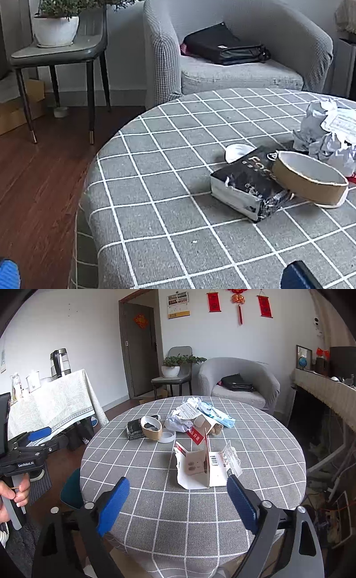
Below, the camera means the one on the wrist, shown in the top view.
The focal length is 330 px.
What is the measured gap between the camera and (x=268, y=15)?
4.609ft

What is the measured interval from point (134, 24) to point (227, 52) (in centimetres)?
60.7

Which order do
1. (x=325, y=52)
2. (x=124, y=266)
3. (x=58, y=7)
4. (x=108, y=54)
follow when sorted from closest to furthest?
(x=124, y=266), (x=325, y=52), (x=58, y=7), (x=108, y=54)

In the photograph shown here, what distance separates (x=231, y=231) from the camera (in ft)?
0.768

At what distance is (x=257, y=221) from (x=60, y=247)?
80.9cm

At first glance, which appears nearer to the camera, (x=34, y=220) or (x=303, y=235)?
(x=303, y=235)

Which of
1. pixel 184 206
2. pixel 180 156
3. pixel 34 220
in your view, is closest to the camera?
pixel 184 206

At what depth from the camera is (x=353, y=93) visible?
60.11 inches

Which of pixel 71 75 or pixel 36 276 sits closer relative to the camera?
pixel 36 276

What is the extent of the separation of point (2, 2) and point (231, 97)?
109.73 inches

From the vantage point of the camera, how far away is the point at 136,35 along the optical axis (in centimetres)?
168.9

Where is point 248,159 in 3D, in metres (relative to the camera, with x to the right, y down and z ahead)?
(0.060, 0.012, 0.281)

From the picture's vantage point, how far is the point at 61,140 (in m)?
1.521

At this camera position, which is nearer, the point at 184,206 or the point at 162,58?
the point at 184,206

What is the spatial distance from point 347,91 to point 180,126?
1.453m

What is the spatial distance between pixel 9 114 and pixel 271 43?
1.354 m

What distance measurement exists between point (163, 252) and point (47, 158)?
1.282 m

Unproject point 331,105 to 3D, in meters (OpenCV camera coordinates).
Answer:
(0.157, -0.041, 0.314)

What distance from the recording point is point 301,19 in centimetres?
124.6

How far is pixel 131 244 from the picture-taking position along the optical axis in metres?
0.219

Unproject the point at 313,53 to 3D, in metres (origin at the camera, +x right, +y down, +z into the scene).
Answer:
(0.519, -0.350, 1.164)

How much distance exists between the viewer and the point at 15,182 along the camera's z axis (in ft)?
3.933

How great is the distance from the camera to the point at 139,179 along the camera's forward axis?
294 millimetres
